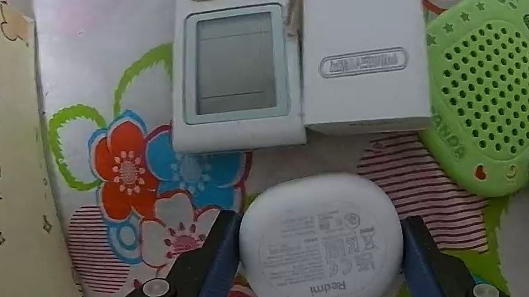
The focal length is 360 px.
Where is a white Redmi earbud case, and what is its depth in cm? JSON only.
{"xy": [322, 243], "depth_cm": 10.3}
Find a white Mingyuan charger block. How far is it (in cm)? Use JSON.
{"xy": [364, 56], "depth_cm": 10.5}
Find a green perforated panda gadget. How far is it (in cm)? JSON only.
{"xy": [496, 83], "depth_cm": 12.5}
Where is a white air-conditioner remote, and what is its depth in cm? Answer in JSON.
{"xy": [235, 24], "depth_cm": 11.7}
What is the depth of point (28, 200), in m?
0.106
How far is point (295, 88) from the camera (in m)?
0.114
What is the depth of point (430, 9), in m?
0.137
